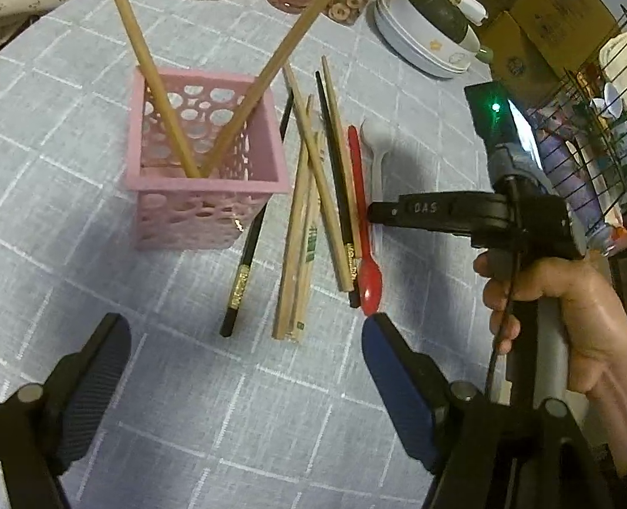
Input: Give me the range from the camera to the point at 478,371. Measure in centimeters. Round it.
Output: 33 centimeters
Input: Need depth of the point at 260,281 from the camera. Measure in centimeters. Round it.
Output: 26 centimeters
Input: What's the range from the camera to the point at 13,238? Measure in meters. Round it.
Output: 0.18 meters
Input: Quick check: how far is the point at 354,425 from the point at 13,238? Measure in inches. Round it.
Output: 11 inches
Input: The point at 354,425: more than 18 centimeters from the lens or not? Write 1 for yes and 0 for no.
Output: 1
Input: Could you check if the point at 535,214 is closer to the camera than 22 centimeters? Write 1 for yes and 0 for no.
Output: 1
